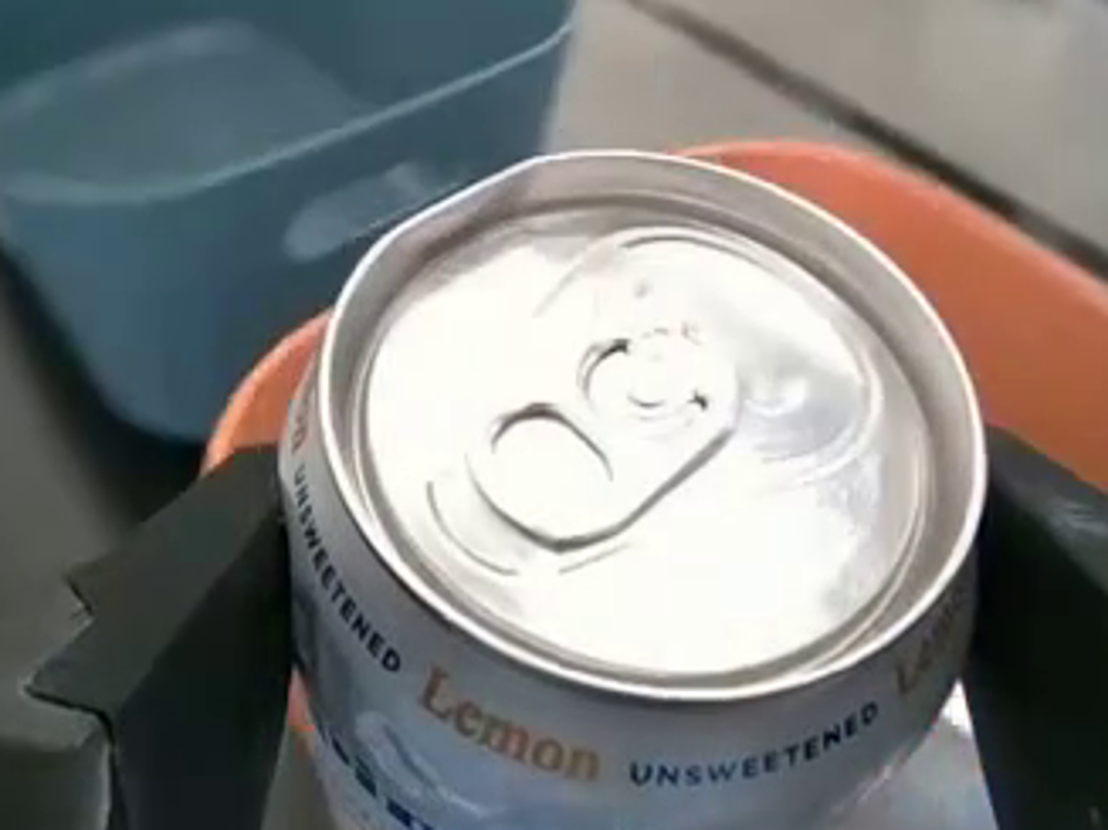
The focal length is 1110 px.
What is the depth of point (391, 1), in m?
0.439
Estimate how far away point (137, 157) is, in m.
0.472
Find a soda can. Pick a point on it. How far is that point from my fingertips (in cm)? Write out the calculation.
Where the fingertips would meet: pixel (572, 498), depth ≈ 10.9 cm
Soda can: pixel (638, 526), depth ≈ 8.7 cm
Forward = object depth − fingertip depth = 8.7 − 10.9 = -2.2 cm
Right of the fingertips ≈ 0.3 cm
Down from the fingertips ≈ -0.2 cm
Total distance = √(forward² + right² + down²) = √((-2.2)² + 0.3² + (-0.2)²) = 2.2 cm
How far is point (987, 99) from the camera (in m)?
2.062
